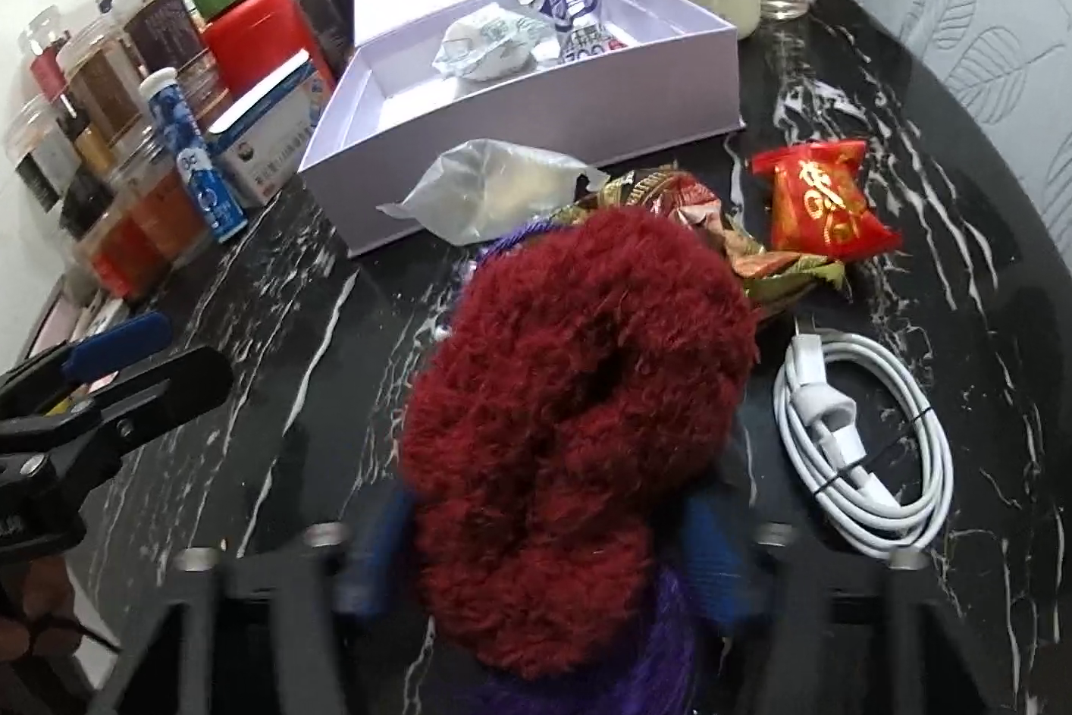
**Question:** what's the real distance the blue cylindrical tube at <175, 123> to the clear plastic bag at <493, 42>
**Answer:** 245 millimetres

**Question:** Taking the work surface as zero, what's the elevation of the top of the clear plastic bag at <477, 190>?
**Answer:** 59 millimetres

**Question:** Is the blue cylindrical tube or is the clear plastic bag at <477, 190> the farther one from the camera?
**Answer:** the blue cylindrical tube

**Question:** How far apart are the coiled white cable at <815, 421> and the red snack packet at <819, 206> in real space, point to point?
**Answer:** 78 millimetres

